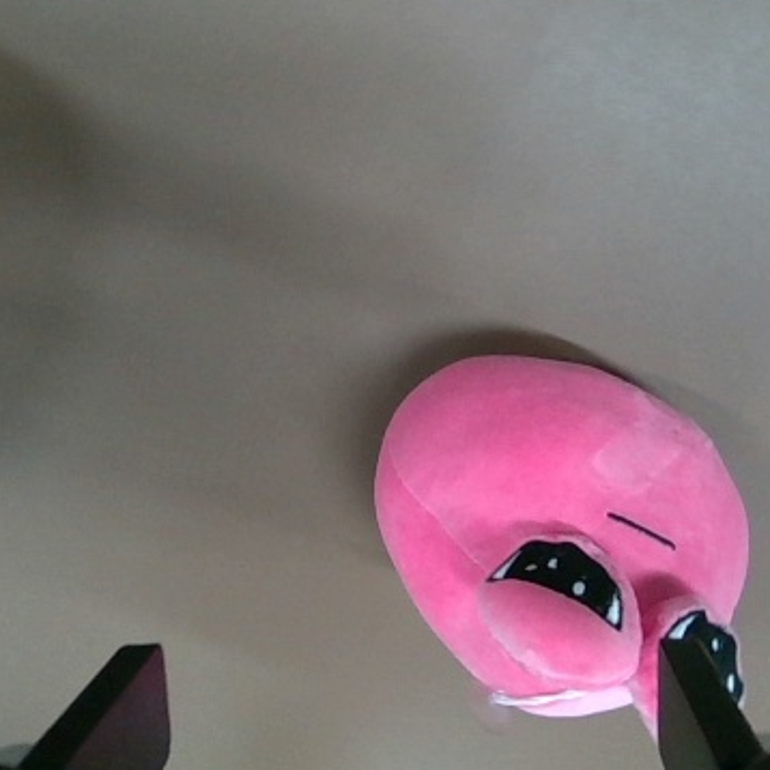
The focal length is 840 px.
Robot self-check: advance 90 millimeters in gripper direction; still short of the toy near (558, 543)? True or false? True.
Where does the toy near (558, 543) sit, left or right, with respect to the gripper? right
